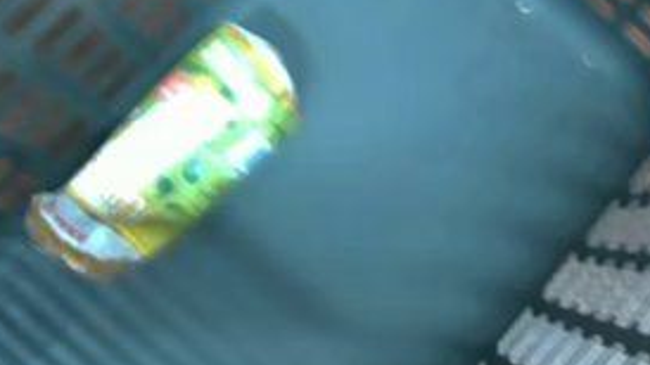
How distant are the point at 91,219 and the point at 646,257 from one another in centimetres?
24.9

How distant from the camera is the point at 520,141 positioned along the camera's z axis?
414 mm

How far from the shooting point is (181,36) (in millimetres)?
413

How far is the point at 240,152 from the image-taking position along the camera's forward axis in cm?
38.8

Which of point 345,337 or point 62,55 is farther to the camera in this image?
point 345,337

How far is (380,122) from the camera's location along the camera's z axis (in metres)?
0.421

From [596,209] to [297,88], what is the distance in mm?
175

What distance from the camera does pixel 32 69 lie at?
1.112 ft

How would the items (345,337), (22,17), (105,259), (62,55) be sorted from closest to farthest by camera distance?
(22,17), (62,55), (105,259), (345,337)

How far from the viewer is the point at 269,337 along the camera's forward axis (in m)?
0.411

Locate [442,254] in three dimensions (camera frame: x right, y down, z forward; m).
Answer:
(0.064, 0.039, 0.410)

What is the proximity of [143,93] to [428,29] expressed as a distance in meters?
0.156

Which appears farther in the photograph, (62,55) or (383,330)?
(383,330)

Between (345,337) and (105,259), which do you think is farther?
(345,337)

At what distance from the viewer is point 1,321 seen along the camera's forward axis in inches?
16.29

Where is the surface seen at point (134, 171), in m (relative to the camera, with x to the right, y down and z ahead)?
(-0.087, -0.005, 0.375)

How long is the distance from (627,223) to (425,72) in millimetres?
138

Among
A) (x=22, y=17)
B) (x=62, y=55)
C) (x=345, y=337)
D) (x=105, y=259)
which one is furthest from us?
(x=345, y=337)

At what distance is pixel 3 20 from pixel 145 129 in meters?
0.089

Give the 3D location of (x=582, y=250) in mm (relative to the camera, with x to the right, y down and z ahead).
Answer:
(135, 36, 390)

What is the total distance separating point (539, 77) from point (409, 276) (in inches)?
5.20

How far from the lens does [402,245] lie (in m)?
0.412

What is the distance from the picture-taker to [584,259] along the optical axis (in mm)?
374
